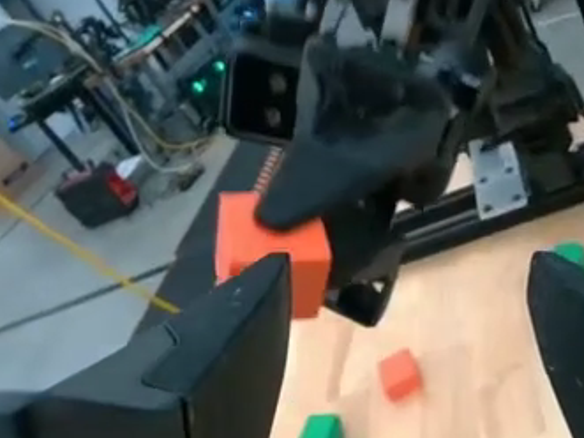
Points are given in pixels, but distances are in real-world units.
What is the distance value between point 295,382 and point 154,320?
93.72 inches

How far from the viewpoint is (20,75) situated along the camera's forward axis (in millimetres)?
4531

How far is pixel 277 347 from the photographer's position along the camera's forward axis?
96mm

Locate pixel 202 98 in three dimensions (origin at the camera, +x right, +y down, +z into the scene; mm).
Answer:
(-766, -1056, 5045)

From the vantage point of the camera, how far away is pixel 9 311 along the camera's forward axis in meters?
3.98

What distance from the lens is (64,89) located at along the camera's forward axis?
14.818 ft

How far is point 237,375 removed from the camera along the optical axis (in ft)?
0.25

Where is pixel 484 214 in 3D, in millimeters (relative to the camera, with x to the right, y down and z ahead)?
(197, -4, 568)

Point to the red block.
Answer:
(269, 248)

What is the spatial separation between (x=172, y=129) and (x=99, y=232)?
3.532 ft

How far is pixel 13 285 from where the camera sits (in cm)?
439.2

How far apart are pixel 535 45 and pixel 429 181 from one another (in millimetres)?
288

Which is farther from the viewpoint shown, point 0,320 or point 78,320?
point 0,320

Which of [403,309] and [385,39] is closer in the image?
[385,39]

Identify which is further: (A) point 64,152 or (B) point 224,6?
(B) point 224,6

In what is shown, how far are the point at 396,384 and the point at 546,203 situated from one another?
23.2cm

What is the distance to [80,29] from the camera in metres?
4.76

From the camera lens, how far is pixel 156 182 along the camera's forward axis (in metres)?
4.69
